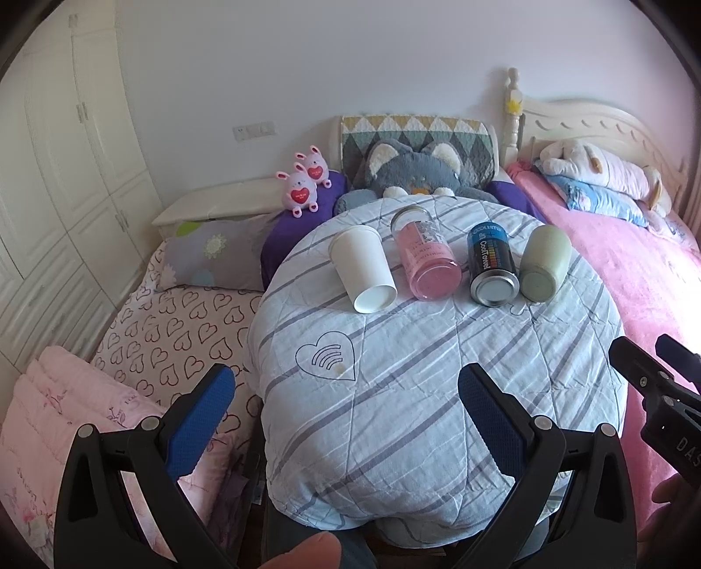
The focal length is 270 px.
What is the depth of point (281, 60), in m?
0.912
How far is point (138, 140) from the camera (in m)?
1.243
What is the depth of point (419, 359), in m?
0.266
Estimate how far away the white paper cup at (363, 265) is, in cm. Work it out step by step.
Actual size ≈ 10.6 cm
Edges: (346, 229), (384, 308)
Size in pixels = √((384 − 346)² + (308 − 229)²) = 88 px
Distance from the camera = focal length × actual size ÷ size in pixels = 270 × 10.6 ÷ 88 = 32.5 cm
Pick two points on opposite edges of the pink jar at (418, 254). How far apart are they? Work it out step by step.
Actual size ≈ 6.1 cm
Edges: (401, 260), (448, 244)
Size in pixels = √((448 − 401)² + (260 − 244)²) = 50 px
